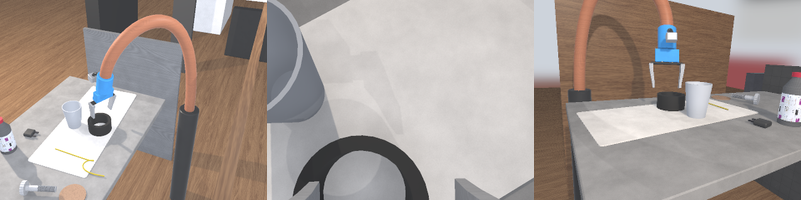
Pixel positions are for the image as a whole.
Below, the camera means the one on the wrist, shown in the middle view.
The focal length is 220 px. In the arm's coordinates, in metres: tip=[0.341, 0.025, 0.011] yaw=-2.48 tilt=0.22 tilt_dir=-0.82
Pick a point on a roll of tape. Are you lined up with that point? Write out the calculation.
Roll of tape: pixel (376, 146)
Spot straight below the gripper: (384, 180)
Gap right in the image ≈ -0.005 m
Gap up in the image ≈ 0.031 m
Image right, in the arm's axes = (cos(yaw), sin(yaw)) = (cos(-2.48), sin(-2.48)) = (-0.789, -0.614)
Image up, in the arm's axes = (-sin(yaw), cos(yaw)) = (0.614, -0.789)
Move = gap right * image right + gap up * image up = -0.005 * (-0.789, -0.614) + 0.031 * (0.614, -0.789) = (0.023, -0.021) m
Goal = tip + move = (0.341, 0.025) + (0.023, -0.021) = (0.364, 0.004) m
Length of the move = sqrt(0.023^2 + (-0.021)^2) = 0.031 m
Lined up (within 0.02 m)? 0.031 >= 0.02, so no
